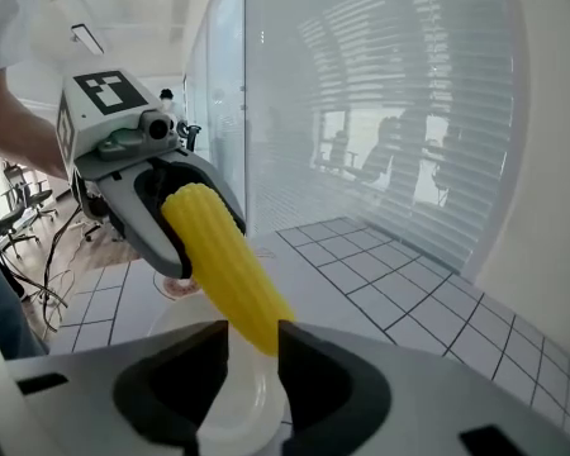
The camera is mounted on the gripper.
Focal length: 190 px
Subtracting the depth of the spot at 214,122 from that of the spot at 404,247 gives -1.177 metres.
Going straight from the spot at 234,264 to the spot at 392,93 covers 0.472 metres.
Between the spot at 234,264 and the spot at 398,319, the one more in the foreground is the spot at 234,264.
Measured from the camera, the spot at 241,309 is 0.118 metres away.
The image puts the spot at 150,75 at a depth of 2.911 metres.
